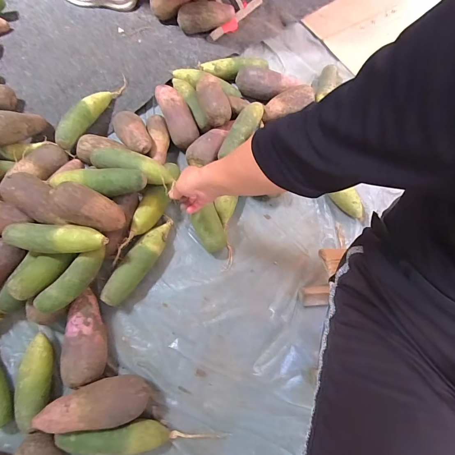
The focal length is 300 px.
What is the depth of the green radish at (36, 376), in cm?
54.6
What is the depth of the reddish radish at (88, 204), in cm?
57.5
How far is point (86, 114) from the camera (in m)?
0.72
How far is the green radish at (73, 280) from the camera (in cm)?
56.3
